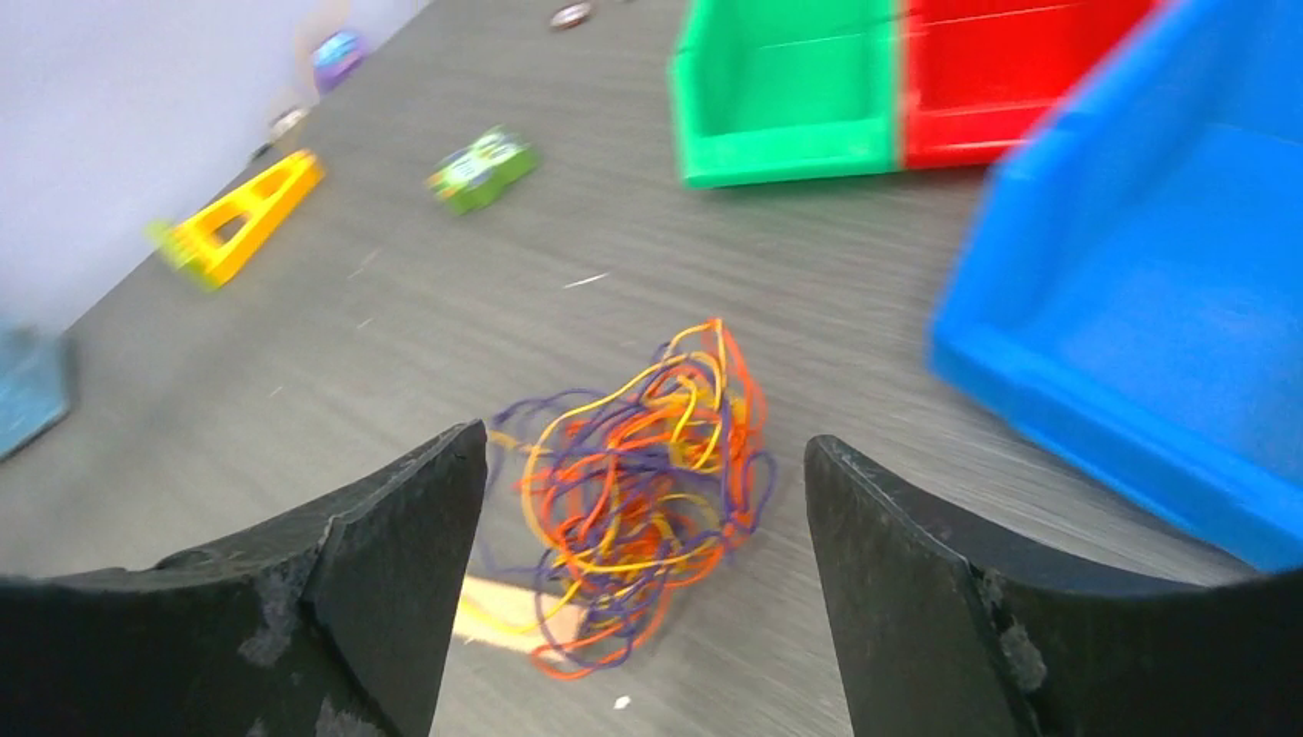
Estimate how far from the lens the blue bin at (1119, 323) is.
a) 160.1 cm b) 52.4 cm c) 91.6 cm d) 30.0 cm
d
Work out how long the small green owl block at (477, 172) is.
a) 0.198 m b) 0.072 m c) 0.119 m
b
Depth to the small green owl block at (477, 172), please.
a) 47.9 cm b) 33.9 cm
a
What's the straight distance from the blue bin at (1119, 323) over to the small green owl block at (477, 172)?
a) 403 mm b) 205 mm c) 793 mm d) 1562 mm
a
